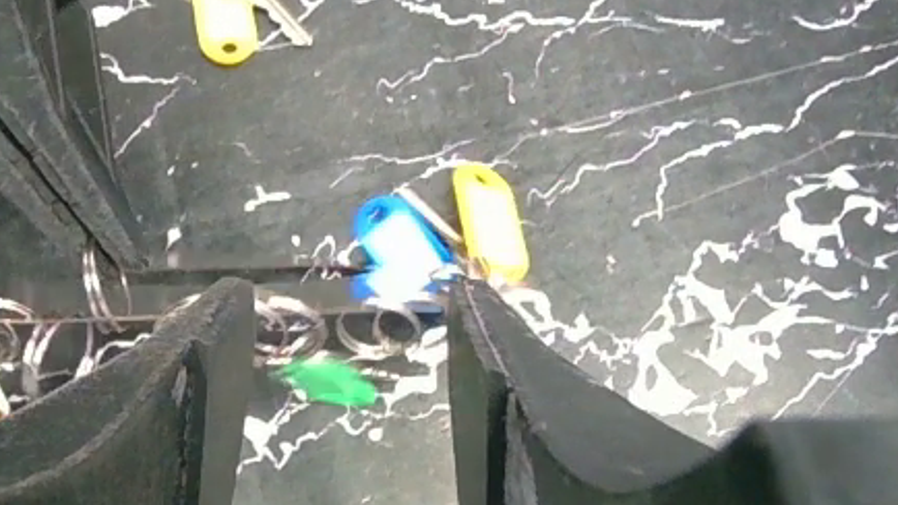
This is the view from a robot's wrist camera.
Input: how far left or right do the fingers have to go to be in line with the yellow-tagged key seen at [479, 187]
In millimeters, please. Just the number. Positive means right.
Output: 41
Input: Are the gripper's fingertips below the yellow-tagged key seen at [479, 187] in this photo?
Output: Yes
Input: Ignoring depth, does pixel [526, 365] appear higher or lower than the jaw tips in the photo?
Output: Lower
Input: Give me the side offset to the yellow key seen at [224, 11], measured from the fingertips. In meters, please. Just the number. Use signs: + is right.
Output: -0.055
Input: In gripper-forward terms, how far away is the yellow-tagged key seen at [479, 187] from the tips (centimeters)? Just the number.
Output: 12.6
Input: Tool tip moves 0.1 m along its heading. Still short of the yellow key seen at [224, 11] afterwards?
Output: Yes
